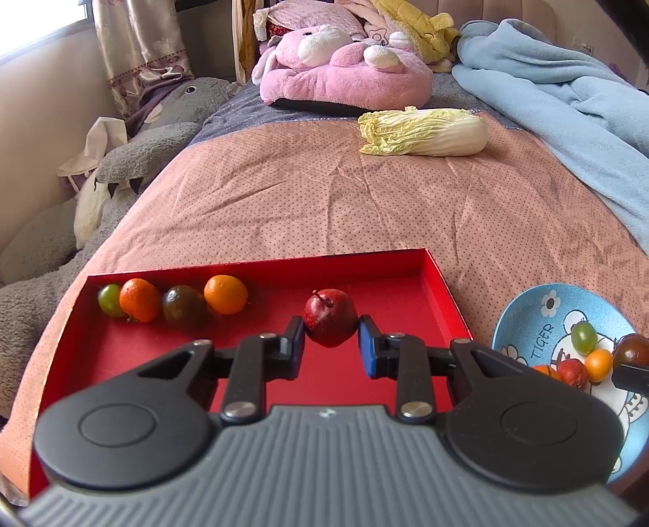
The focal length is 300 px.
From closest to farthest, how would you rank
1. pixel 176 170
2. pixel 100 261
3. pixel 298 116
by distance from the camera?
pixel 100 261
pixel 176 170
pixel 298 116

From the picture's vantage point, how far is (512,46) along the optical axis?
0.551 m

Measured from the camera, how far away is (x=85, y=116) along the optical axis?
0.899 metres

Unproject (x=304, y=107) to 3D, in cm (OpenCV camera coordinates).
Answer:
(-4.9, -27.9, 54.4)

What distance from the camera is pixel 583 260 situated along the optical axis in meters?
0.272

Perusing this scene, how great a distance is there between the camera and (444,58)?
3.201ft

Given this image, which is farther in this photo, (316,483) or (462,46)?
(462,46)

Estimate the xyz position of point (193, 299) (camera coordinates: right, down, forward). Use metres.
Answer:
(-0.107, 0.040, 0.220)

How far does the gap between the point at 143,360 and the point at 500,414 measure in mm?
250

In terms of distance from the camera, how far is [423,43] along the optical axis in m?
0.896

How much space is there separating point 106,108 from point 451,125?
4.737 ft

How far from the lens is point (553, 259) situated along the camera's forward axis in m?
0.286

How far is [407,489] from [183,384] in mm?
59

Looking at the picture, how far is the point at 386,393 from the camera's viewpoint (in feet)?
0.640

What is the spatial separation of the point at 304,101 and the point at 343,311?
511 millimetres

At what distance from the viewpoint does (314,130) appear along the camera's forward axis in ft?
1.606

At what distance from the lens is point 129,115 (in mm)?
1086

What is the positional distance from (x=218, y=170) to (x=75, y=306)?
0.268 metres

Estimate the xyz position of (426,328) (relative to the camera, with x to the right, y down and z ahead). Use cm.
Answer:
(8.0, 6.5, 23.4)

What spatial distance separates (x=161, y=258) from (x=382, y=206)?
25.9cm

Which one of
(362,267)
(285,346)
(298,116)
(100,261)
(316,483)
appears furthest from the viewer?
(298,116)

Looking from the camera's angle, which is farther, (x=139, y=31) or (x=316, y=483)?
(x=139, y=31)
